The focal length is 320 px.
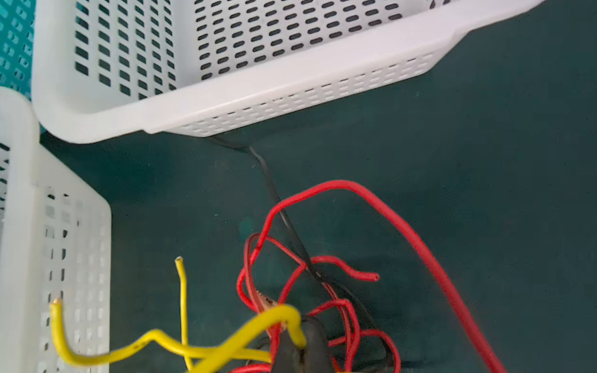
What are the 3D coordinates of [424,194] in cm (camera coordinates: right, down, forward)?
(8.4, 0.4, 21.6)

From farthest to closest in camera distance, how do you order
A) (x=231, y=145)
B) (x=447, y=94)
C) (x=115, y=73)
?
1. (x=231, y=145)
2. (x=447, y=94)
3. (x=115, y=73)

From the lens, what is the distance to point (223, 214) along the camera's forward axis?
243 mm

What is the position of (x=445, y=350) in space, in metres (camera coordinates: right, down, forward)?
(0.086, 0.089, 0.196)

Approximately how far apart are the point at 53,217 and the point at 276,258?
0.133 metres

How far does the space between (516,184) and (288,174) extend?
0.149 m

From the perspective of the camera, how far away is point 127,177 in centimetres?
26.8

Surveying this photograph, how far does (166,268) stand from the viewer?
244 mm

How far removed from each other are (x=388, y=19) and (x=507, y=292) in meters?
0.193

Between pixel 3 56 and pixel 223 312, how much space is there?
0.765ft

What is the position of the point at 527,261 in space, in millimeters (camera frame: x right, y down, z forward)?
(136, 42, 196)

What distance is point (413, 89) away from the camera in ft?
0.766

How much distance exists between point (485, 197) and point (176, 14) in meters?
0.280

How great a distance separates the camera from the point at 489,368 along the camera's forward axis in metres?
0.188

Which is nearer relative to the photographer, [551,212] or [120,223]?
[551,212]

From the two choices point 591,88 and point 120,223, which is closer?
point 591,88

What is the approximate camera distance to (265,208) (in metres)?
0.237

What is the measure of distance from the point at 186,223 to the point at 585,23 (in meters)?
0.316

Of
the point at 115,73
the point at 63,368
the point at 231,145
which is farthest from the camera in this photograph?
the point at 231,145

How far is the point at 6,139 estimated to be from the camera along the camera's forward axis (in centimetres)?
19.4

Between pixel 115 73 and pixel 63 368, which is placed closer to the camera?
pixel 63 368

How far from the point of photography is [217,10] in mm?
280

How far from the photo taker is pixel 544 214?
19.9cm
